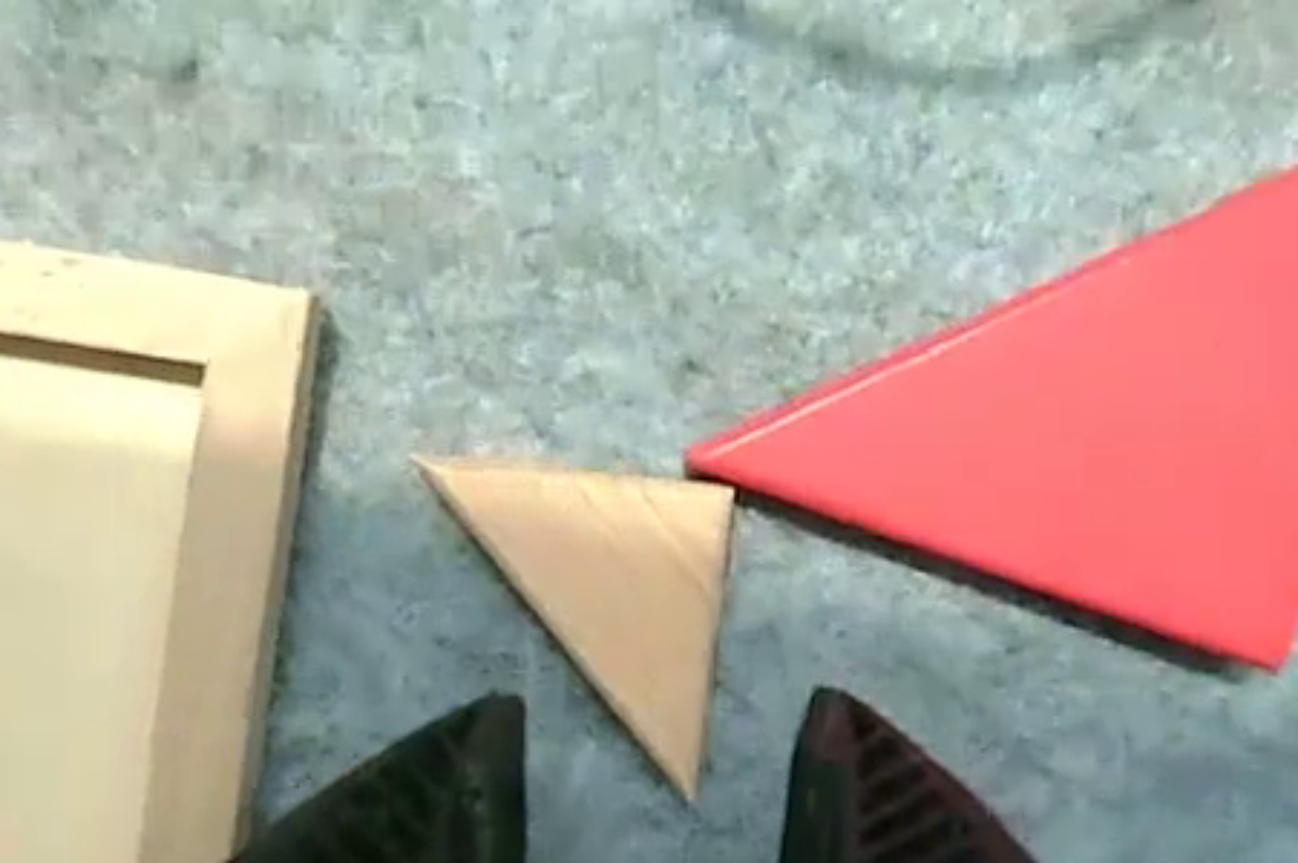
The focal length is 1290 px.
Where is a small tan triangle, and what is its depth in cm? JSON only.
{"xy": [623, 562], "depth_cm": 13.8}
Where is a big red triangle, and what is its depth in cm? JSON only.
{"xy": [1152, 430], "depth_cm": 13.8}
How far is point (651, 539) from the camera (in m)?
0.14
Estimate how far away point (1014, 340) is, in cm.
13.8
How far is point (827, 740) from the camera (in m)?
0.12
